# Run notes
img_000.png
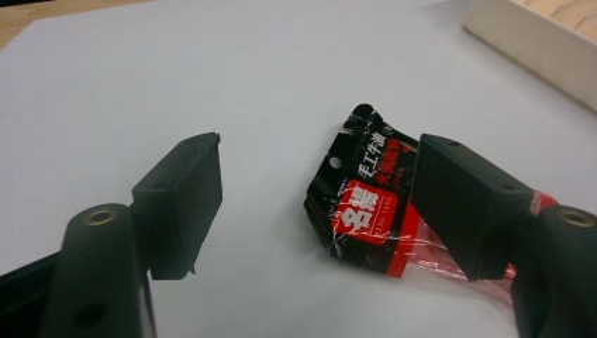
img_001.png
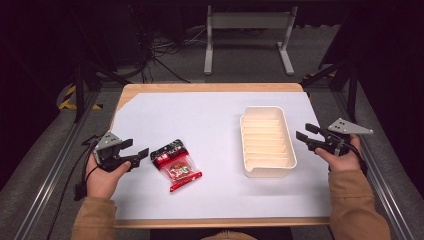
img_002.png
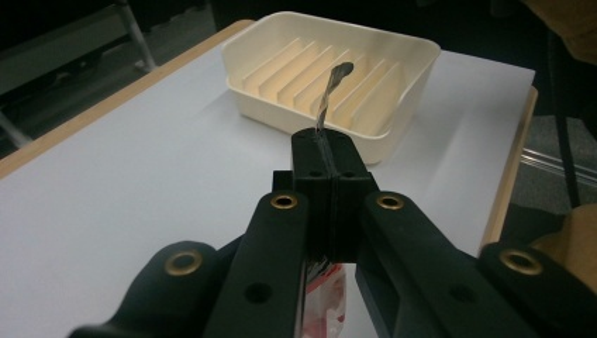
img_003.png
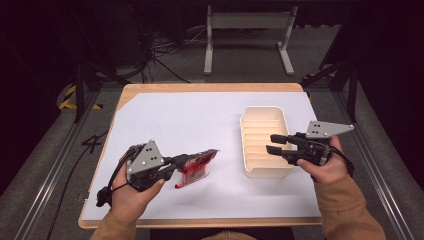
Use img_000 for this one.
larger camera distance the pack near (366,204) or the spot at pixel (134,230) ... the pack near (366,204)
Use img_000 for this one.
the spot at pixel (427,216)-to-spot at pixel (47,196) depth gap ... 3 inches
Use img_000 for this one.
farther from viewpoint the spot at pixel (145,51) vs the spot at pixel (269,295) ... the spot at pixel (145,51)
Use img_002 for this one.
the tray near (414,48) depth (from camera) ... 14 inches
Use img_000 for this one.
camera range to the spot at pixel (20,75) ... 9 inches
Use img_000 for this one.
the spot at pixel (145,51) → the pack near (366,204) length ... 9 inches
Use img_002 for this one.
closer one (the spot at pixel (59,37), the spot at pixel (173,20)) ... the spot at pixel (59,37)
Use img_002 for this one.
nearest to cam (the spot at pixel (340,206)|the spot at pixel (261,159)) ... the spot at pixel (340,206)
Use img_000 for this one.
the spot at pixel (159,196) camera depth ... 3 inches
